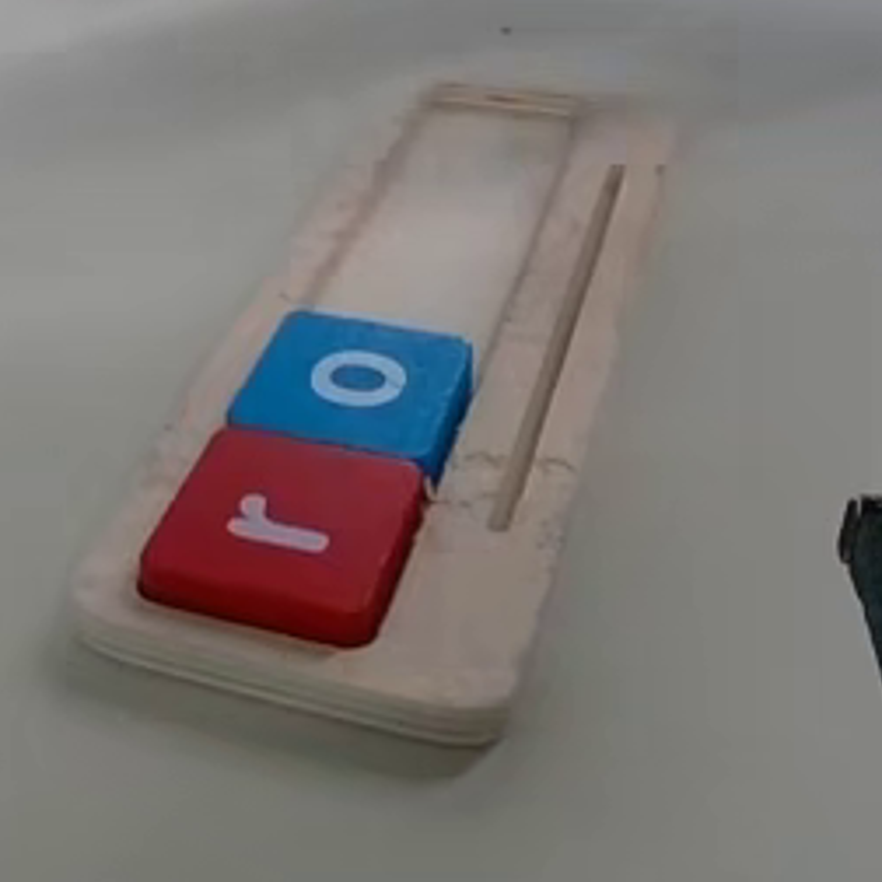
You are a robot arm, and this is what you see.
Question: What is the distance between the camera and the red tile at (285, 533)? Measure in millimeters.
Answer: 170

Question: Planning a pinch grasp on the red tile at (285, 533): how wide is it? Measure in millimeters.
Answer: 30

